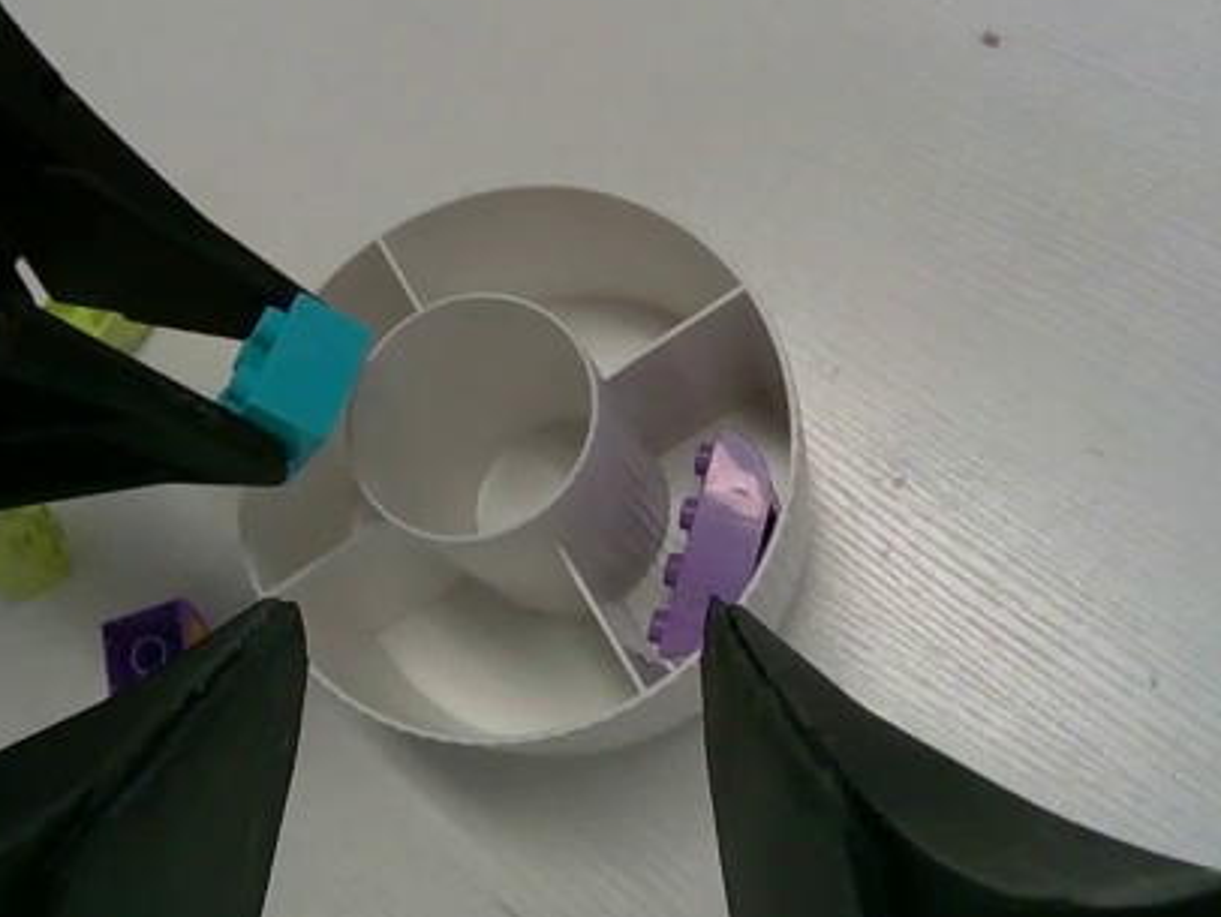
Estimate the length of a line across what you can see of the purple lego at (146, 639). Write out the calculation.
Physical size: about 3.5 cm
Endpoints: (107, 659), (199, 613)
Size in pixels = sqrt((199 - 107)^2 + (659 - 613)^2) = 103 px
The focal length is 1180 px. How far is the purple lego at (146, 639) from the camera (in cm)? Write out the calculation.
Depth = focal length * physical size / size in pixels = 1180 * 3.5 / 103 = 40.1 cm
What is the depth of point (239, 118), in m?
0.471
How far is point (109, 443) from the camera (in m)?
0.259
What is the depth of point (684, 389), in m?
0.322
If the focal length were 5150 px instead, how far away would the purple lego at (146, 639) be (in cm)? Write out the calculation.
Depth = focal length * physical size / size in pixels = 5150 * 3.5 / 103 = 175.0 cm
